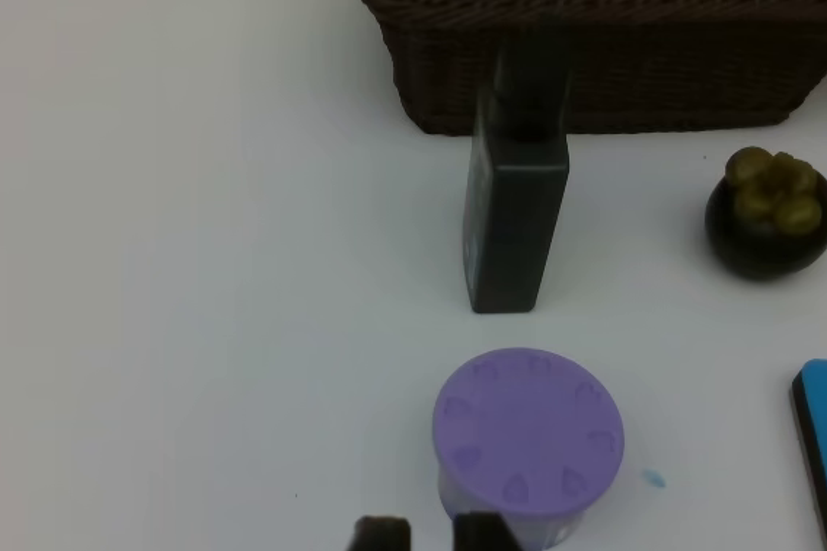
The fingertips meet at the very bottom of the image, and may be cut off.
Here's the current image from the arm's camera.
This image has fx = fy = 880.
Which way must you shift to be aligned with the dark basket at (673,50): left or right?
Right
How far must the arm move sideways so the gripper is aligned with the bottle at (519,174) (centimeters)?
Right by 4.4 centimeters
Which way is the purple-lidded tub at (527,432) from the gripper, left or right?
Right
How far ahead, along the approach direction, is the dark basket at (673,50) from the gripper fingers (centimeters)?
38.0 centimeters
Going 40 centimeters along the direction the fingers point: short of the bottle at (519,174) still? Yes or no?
No
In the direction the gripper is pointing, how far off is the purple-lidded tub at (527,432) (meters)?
0.204 meters
